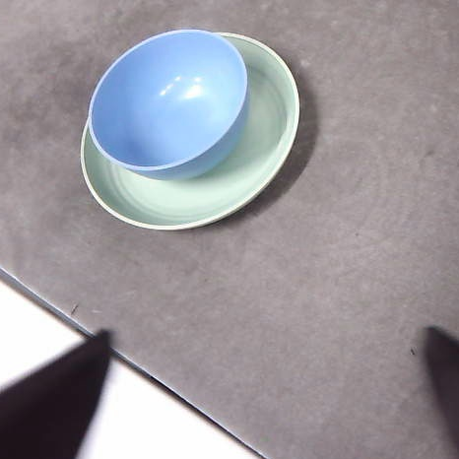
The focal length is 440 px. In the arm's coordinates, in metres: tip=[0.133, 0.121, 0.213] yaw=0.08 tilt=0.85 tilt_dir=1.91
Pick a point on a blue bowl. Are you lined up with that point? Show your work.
Blue bowl: at (168, 103)
Where the gripper would land if lowered straight down: (351, 403)
Gap right in the image ≈ -0.143 m
Gap up in the image ≈ 0.258 m
Image right, in the arm's axes = (cos(yaw), sin(yaw)) = (cos(0.08), sin(0.08)) = (0.997, 0.080)
Image up, in the arm's axes = (-sin(yaw), cos(yaw)) = (-0.080, 0.997)
Move = gap right × image right + gap up × image up = -0.143 × (0.997, 0.080) + 0.258 × (-0.080, 0.997) = (-0.163, 0.246) m
New position = tip + move = (0.133, 0.121) + (-0.163, 0.246) = (-0.030, 0.367) m
Length of the move = √((-0.163)² + 0.246²) = 0.295 m
Lined up (within 0.02 m)? 0.295 ≥ 0.02, so no
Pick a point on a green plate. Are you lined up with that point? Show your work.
Green plate: at (147, 202)
Where the gripper would land if lowered straight down: (351, 403)
Gap right in the image ≈ -0.163 m
Gap up in the image ≈ 0.167 m
Image right, in the arm's axes = (cos(yaw), sin(yaw)) = (cos(0.08), sin(0.08)) = (0.997, 0.080)
Image up, in the arm's axes = (-sin(yaw), cos(yaw)) = (-0.080, 0.997)
Move = gap right × image right + gap up × image up = -0.163 × (0.997, 0.080) + 0.167 × (-0.080, 0.997) = (-0.176, 0.153) m
New position = tip + move = (0.133, 0.121) + (-0.176, 0.153) = (-0.043, 0.274) m
Length of the move = √((-0.176)² + 0.153²) = 0.233 m
Lined up (within 0.02 m)? 0.233 ≥ 0.02, so no
